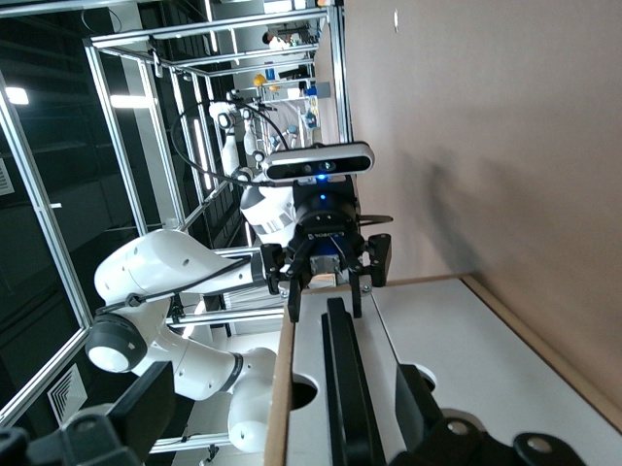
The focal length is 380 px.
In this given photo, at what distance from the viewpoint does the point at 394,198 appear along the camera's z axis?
769mm

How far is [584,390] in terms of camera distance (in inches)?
8.87

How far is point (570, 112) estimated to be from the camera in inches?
8.95

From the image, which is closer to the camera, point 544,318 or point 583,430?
point 583,430

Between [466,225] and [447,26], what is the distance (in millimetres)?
214

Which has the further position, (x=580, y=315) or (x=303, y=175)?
(x=303, y=175)

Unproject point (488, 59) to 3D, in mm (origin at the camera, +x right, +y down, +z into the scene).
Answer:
(150, -150, 319)

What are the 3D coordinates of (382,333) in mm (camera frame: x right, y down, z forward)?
(57, 82, 311)

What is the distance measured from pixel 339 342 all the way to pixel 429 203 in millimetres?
335

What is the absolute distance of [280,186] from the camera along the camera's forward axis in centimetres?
44.2

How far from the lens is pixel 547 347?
269 millimetres

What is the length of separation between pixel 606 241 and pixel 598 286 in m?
0.030

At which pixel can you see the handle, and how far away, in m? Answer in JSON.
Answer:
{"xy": [339, 378], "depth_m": 0.222}

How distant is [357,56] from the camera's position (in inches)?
40.79

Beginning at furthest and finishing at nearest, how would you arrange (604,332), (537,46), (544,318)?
(544,318) > (537,46) > (604,332)

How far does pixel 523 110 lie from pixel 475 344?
0.179 meters

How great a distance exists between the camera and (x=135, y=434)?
116mm

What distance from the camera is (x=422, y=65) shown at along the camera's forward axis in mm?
496
